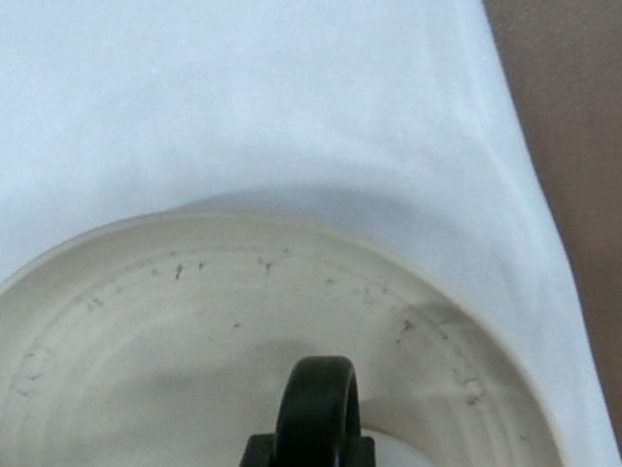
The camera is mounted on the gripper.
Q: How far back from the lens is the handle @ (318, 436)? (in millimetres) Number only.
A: 143
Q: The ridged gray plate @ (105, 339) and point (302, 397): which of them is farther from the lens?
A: ridged gray plate @ (105, 339)
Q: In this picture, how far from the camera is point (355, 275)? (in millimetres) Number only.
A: 215
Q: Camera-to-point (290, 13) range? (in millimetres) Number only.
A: 206
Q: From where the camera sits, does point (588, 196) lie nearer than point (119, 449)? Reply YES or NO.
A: YES
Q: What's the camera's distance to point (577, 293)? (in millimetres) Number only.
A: 214
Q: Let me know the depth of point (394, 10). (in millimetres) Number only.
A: 201
